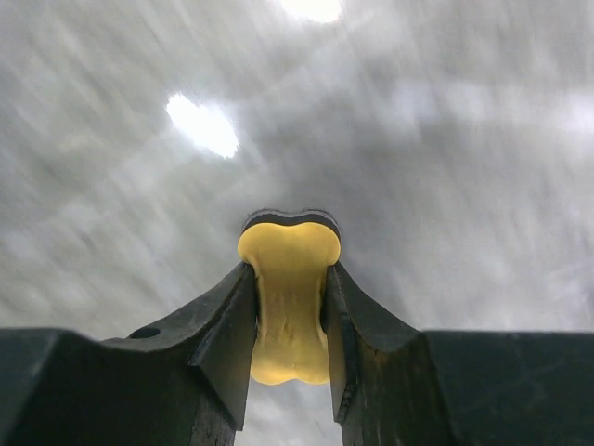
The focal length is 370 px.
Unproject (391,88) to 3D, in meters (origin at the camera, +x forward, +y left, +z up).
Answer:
(0.123, -0.029, 0.045)

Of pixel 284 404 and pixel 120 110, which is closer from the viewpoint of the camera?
pixel 120 110

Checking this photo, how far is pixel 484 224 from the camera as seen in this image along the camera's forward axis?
0.14 m

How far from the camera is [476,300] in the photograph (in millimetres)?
158

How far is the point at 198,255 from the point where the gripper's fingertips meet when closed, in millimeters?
38

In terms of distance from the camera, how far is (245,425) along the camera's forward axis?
0.19 meters

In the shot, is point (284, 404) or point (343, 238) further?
point (284, 404)

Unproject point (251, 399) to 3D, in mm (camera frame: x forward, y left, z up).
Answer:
(184, 26, -90)

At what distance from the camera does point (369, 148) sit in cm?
13.1

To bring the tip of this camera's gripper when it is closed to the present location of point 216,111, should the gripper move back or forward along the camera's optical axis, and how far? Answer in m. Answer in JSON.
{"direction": "back", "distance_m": 0.023}

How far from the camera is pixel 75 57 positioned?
0.393ft

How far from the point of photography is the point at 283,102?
4.93 inches

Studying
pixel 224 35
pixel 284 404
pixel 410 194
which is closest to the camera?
pixel 224 35

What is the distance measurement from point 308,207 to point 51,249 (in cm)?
10.8

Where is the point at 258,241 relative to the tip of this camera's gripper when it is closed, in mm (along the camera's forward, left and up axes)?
(-21, 11, 11)

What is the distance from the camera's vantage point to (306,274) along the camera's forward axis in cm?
13.1

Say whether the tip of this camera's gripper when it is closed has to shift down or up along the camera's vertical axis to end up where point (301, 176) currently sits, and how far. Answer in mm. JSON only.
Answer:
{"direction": "up", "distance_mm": 35}

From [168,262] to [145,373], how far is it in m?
0.11

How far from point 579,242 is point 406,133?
3.43 inches

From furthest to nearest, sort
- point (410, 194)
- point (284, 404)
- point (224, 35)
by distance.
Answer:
point (284, 404) → point (410, 194) → point (224, 35)

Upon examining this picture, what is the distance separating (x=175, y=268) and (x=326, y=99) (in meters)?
0.09

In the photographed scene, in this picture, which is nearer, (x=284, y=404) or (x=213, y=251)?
(x=213, y=251)

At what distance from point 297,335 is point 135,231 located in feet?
0.25

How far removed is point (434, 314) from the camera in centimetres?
16.1

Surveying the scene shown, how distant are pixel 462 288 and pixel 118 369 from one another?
14.4 centimetres

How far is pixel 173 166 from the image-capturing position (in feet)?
0.44

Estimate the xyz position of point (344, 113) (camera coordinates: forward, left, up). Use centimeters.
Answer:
(12.7, -1.4, 3.7)
